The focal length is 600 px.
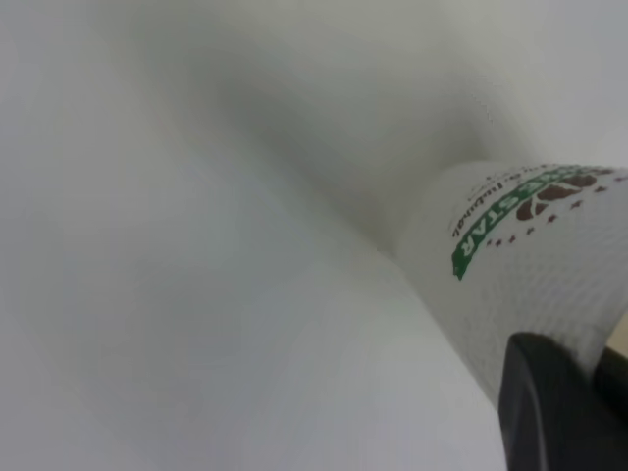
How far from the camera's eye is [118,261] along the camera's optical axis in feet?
0.93

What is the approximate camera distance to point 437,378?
0.998 feet

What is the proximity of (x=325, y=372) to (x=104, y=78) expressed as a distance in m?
0.17

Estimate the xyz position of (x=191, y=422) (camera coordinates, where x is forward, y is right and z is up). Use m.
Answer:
(0.304, -0.065, -0.091)

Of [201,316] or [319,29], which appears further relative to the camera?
[201,316]

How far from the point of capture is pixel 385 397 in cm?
30.8

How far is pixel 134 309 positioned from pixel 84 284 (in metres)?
0.03

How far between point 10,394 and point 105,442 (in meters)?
0.05

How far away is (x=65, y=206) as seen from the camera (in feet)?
0.90

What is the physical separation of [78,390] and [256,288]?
3.97 inches

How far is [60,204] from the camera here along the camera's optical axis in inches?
10.82

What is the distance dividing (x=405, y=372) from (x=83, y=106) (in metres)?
0.20

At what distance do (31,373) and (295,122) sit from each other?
0.18 m

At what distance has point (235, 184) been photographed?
278 mm

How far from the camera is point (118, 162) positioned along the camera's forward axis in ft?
0.89

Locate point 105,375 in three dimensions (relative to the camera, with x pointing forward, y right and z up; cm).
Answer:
(29.6, -10.5, -6.5)

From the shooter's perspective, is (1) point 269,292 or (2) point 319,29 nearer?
(2) point 319,29

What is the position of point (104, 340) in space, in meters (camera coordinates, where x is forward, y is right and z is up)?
(0.292, -0.104, -0.047)

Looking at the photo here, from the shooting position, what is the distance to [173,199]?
27.8 cm

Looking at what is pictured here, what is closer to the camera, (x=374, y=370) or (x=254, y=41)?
(x=254, y=41)

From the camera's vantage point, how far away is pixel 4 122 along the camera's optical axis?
0.26m
